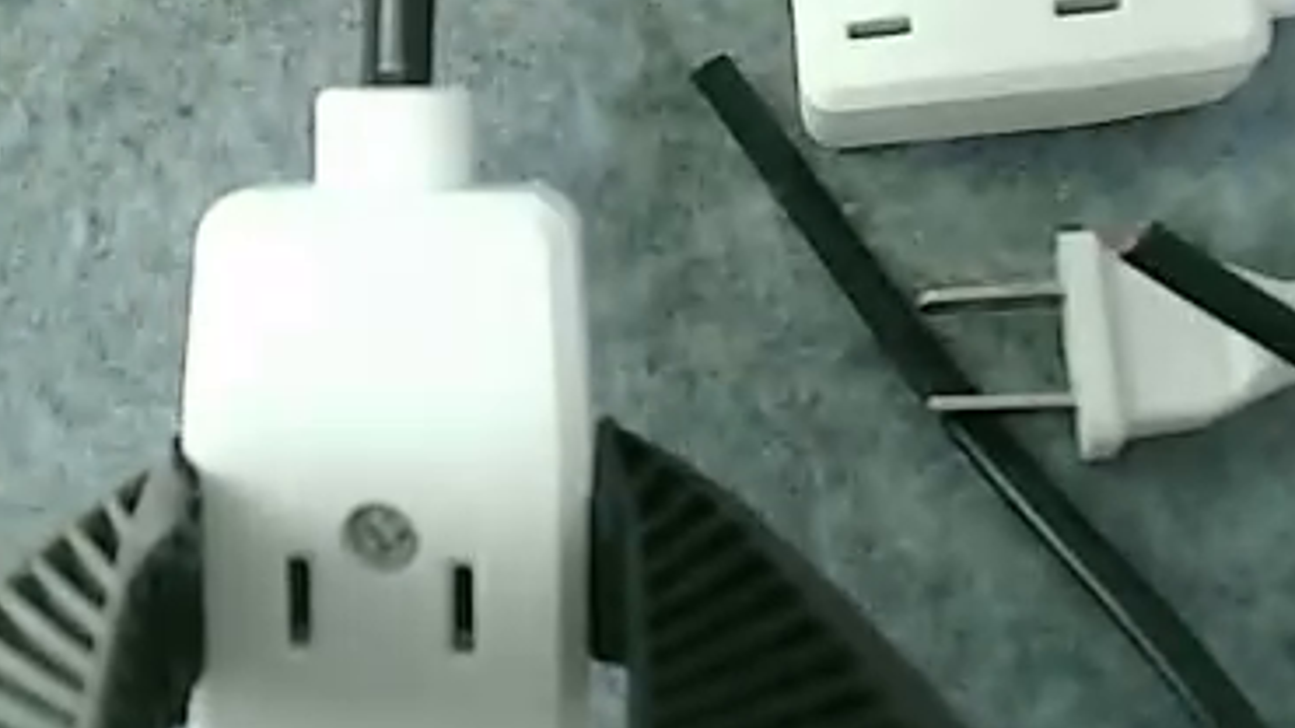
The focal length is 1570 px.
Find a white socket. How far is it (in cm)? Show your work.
Pixel: (386, 323)
Edges: (201, 477), (589, 477)
Size in pixels = 589 − 201 = 388 px
True size ≈ 3.0 cm
Depth = focal length × true size / size in pixels = 1570 × 3.0 / 388 = 12.1 cm
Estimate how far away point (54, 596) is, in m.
0.106
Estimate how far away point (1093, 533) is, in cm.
17.2
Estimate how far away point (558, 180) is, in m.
0.205
